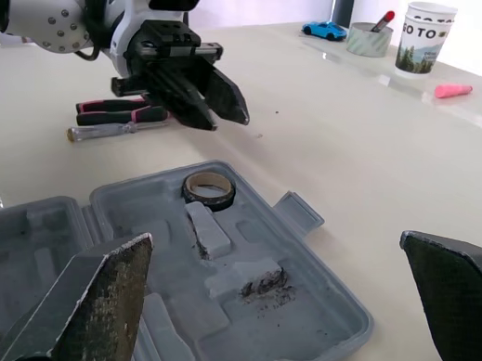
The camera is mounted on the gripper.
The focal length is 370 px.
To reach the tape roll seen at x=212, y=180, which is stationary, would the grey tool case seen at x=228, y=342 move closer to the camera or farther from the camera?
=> Farther.
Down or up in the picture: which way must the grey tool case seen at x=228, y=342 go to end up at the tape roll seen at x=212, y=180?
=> Up.
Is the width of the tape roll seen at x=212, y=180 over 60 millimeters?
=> Nope.
